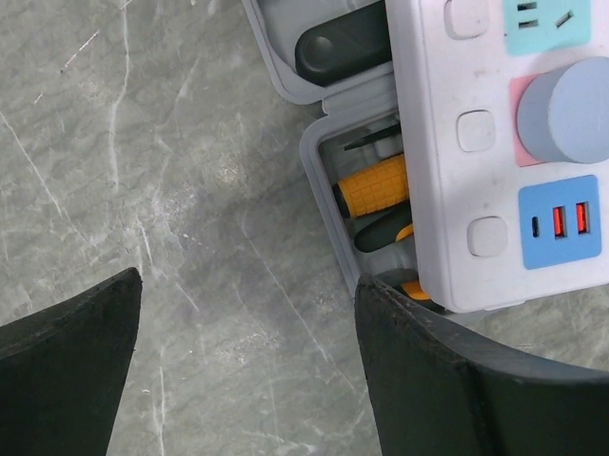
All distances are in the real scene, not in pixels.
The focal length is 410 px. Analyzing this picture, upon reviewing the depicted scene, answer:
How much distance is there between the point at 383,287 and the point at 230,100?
135 millimetres

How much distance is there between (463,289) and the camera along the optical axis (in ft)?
0.563

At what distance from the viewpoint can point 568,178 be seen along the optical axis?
0.173 metres

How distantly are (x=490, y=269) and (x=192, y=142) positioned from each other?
153mm

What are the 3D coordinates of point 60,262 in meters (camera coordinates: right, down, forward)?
(-0.136, 0.019, 0.216)

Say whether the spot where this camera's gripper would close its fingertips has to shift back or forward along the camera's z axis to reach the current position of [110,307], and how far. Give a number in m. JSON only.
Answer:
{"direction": "back", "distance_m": 0.034}

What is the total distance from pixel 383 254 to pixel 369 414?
0.323 feet

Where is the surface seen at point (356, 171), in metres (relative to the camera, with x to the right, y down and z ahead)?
(0.026, -0.029, 0.215)

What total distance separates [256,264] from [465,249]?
0.108m

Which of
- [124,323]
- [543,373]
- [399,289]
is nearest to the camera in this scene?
[543,373]

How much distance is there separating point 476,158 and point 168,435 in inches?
8.82

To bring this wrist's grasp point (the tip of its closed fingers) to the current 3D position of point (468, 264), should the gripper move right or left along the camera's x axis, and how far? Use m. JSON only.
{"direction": "right", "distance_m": 0.086}

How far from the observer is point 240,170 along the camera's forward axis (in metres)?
0.218

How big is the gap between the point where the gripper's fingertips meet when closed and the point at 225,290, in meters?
0.085

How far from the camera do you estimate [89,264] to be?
0.218 meters

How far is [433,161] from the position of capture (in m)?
0.164

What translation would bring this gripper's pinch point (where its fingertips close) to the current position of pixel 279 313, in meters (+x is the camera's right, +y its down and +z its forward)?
(0.006, 0.030, 0.085)

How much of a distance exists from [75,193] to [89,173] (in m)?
0.014

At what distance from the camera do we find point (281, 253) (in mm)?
227

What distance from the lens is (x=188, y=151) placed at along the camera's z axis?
0.701 ft

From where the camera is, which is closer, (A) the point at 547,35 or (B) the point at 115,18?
(A) the point at 547,35

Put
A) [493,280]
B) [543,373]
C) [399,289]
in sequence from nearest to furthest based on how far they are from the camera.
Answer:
[543,373] → [493,280] → [399,289]

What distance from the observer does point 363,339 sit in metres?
0.136

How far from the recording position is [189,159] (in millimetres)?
214

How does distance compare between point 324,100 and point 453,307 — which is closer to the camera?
point 453,307

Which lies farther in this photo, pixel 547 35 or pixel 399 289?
pixel 399 289

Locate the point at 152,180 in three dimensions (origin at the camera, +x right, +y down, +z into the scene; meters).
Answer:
(-0.082, -0.026, 0.214)
